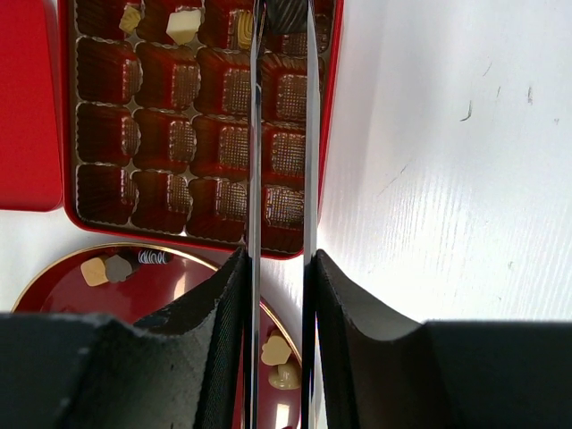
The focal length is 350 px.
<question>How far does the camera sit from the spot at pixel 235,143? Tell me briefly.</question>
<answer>Around 0.277m.</answer>
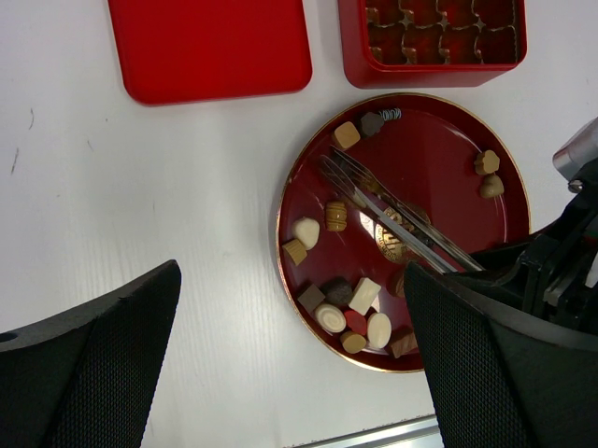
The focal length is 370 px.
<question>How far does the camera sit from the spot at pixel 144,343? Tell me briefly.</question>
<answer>Around 0.114m.</answer>
